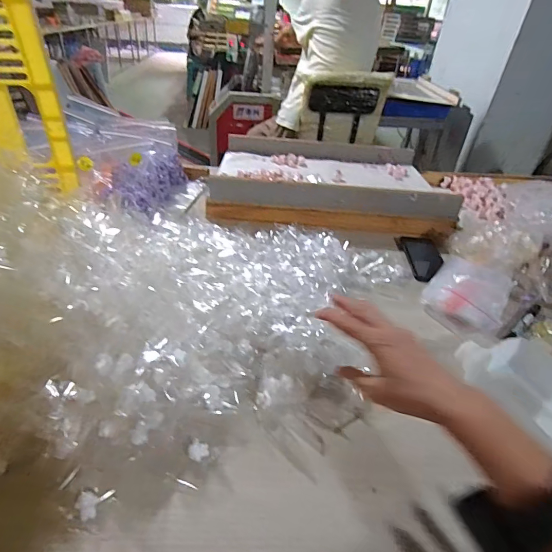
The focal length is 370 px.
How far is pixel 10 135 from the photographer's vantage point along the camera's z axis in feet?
2.038

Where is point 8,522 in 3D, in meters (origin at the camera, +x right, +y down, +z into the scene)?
(-0.252, 0.233, 0.338)

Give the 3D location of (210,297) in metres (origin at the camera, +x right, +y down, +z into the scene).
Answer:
(-0.089, 0.029, 0.504)

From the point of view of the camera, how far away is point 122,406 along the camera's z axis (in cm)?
38.2

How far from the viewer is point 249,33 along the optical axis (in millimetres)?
1779

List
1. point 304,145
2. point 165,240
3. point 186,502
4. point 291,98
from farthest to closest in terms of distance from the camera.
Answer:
point 291,98 > point 304,145 > point 165,240 > point 186,502

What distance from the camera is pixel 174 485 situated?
38.1 cm

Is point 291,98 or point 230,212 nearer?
point 230,212

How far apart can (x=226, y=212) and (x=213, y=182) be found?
8.0 cm

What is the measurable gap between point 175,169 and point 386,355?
2.629ft

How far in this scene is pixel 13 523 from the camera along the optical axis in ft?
1.111

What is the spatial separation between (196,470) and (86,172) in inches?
25.66

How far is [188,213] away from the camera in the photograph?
0.900m

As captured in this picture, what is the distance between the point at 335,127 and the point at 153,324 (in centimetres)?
124.5

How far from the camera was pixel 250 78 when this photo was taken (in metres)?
1.873

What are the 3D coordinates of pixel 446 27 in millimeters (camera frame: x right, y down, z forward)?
(844, -1229, 1865)

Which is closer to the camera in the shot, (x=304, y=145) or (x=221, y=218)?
(x=221, y=218)

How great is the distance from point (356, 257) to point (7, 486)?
2.042 ft

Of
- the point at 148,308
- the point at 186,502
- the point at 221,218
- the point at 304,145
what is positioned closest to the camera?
the point at 186,502

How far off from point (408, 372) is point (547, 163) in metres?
1.613

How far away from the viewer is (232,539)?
1.148 ft

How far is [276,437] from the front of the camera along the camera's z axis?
0.432m
